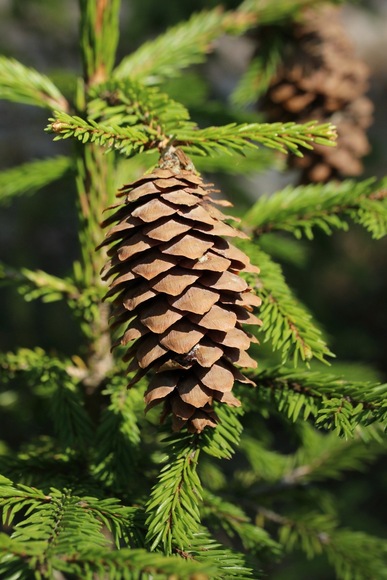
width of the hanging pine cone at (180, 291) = 48 millimeters
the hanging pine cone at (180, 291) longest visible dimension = 90 millimeters
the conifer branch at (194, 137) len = 99 millimeters
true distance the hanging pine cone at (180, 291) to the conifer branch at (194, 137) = 60 millimeters
